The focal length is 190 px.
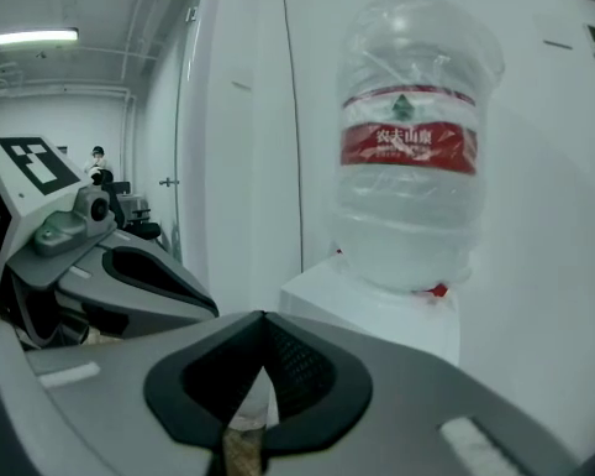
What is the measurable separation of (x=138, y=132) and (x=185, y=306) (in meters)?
4.182

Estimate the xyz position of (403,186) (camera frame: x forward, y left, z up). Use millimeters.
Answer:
(205, -126, 58)

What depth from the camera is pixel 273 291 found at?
762 mm

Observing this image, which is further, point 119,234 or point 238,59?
point 238,59

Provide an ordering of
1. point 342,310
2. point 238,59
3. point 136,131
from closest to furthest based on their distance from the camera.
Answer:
1. point 342,310
2. point 238,59
3. point 136,131

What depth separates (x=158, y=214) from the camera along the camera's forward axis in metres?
1.991

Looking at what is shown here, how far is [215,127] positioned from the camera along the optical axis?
0.549m

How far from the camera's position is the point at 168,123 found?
58.15 inches

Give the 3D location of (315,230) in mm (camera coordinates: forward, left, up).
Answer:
(581, -56, 23)

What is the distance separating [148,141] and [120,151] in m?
1.048

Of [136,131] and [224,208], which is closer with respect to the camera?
[224,208]

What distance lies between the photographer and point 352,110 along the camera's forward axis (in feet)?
0.750

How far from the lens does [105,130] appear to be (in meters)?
1.906

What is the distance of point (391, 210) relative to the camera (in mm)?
225

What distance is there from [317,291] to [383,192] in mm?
190

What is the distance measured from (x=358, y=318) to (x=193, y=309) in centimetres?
22.6

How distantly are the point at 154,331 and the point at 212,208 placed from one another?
618 mm

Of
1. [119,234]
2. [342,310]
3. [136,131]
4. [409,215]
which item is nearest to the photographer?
[119,234]

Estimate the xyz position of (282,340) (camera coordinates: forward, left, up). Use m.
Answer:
(0.093, 0.007, -0.054)

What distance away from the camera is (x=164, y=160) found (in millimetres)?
1608

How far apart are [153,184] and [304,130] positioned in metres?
2.499

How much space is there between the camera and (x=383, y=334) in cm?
22.9
